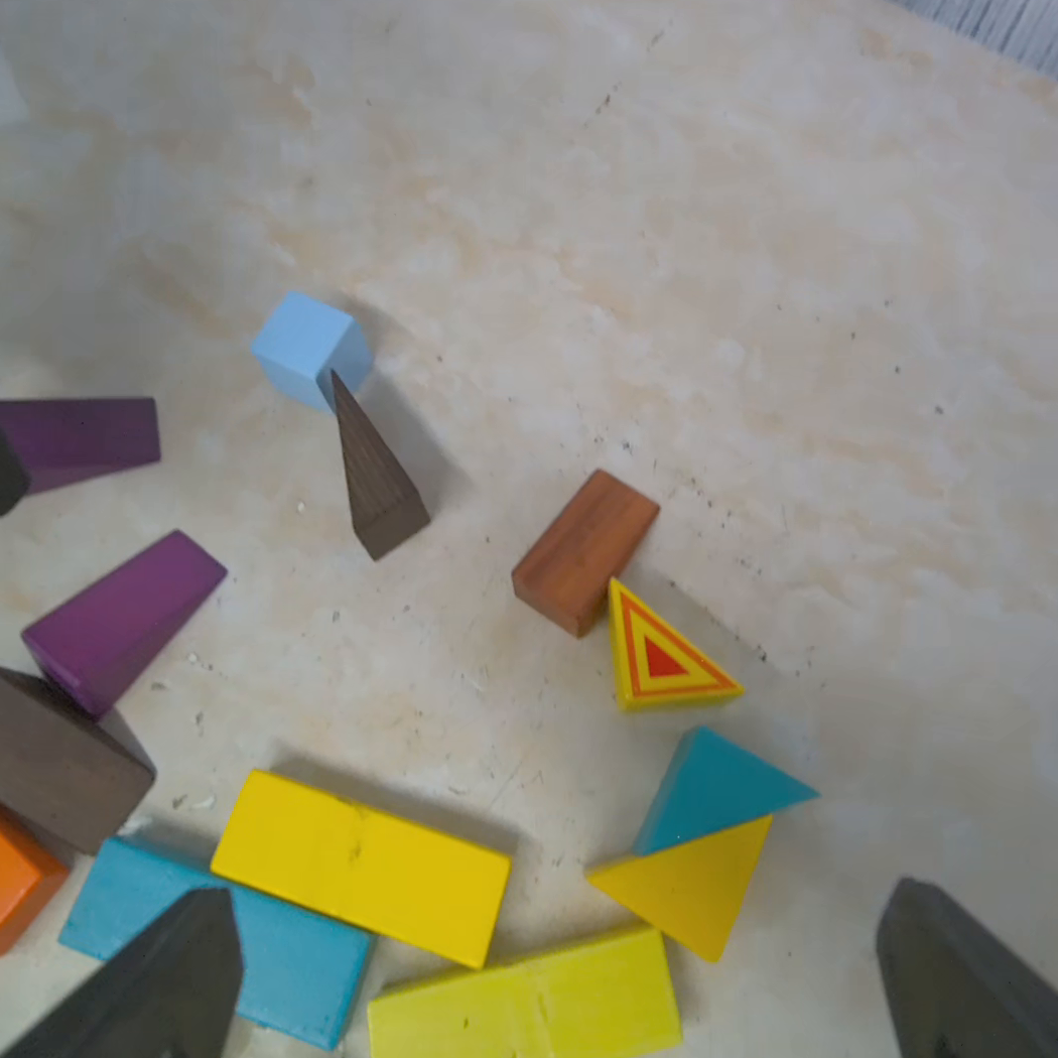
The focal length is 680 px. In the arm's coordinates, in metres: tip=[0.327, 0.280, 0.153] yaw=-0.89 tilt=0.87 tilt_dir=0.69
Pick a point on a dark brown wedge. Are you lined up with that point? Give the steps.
Dark brown wedge: at (379, 483)
Spot straight below the gripper: (571, 861)
Error right in the image: about -0.068 m
Error up in the image: about 0.112 m
Image right, in the arm's axes = (cos(yaw), sin(yaw)) = (cos(-0.89), sin(-0.89)) = (0.629, -0.777)
Image up, in the arm's axes = (-sin(yaw), cos(yaw)) = (0.777, 0.629)
Move = error right * image right + error up * image up = -0.068 * (0.629, -0.777) + 0.112 * (0.777, 0.629) = (0.044, 0.123) m
New position = tip + move = (0.327, 0.280) + (0.044, 0.123) = (0.371, 0.403) m
Distance to move = sqrt(0.044^2 + 0.123^2) = 0.131 m
Lined up (within 0.02 m)? 0.131 >= 0.02, so no
